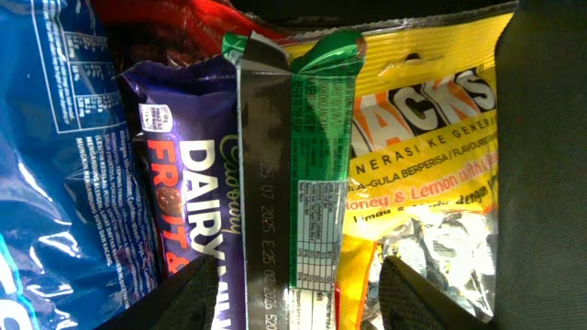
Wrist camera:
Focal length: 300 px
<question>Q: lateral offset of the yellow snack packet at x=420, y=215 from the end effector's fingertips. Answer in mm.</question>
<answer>Maybe 49 millimeters to the right.</answer>
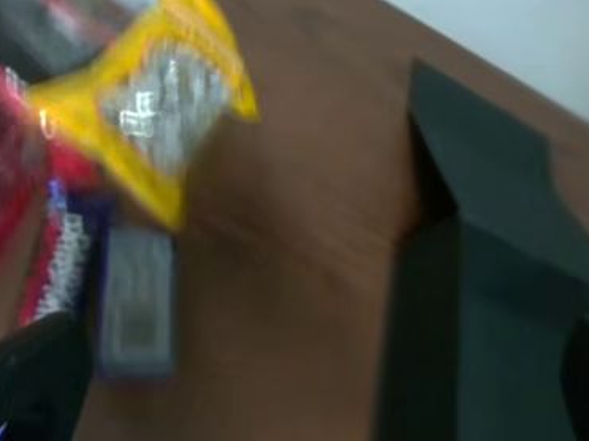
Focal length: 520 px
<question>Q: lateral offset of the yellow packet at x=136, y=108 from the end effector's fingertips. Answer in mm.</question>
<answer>Maybe 112 millimeters to the left.</answer>
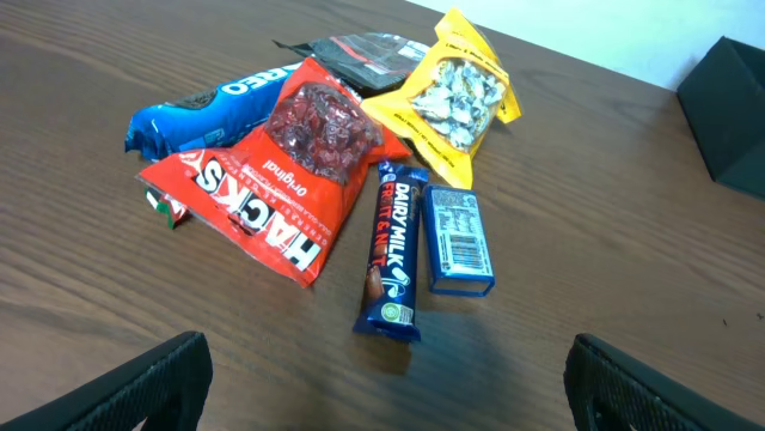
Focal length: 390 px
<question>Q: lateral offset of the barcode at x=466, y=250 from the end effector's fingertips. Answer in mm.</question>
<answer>Maybe 53 millimeters to the right.</answer>
